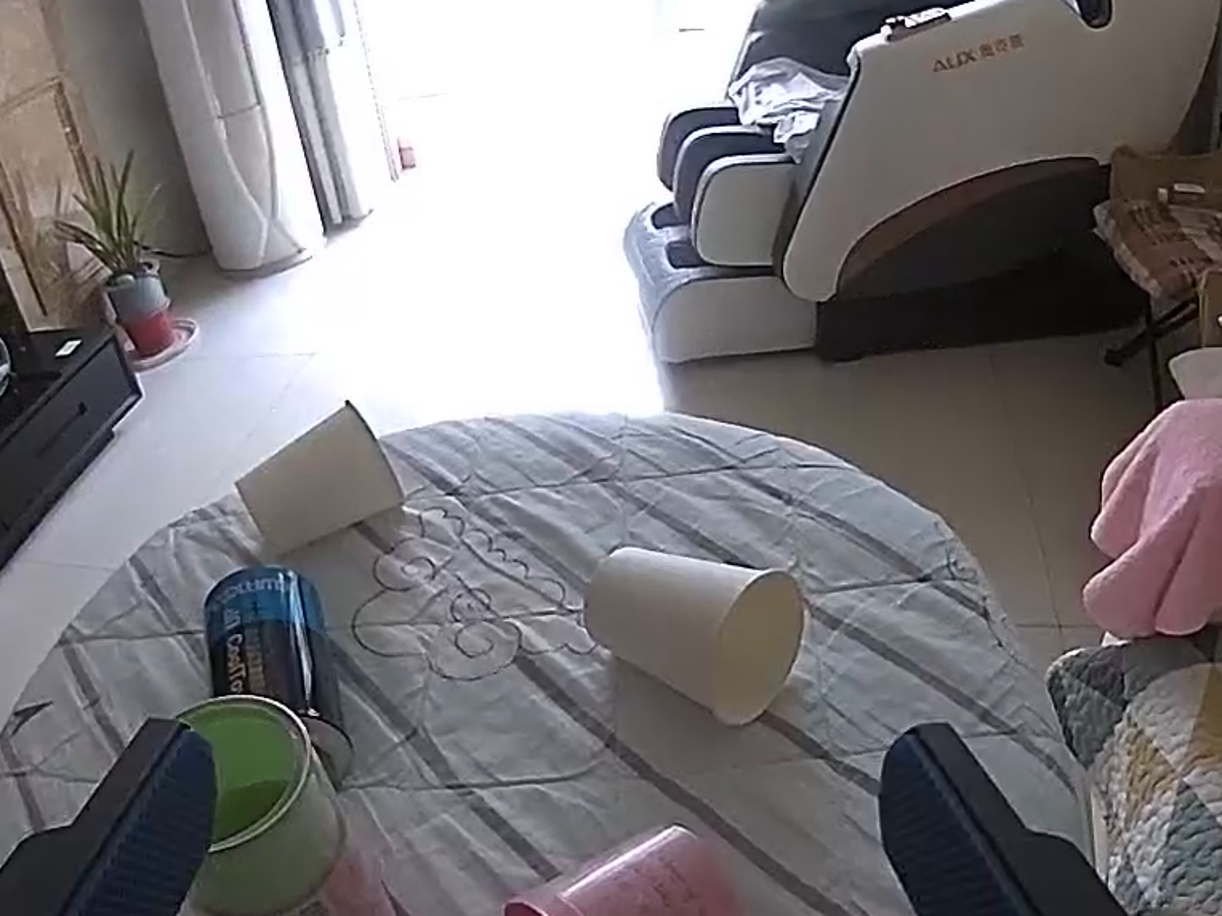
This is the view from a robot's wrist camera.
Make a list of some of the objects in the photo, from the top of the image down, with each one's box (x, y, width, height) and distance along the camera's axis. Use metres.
white paper cup: [237, 402, 168, 152], 0.580 m
white paper cup: [585, 548, 221, 177], 0.418 m
dark blue can: [203, 565, 148, 213], 0.462 m

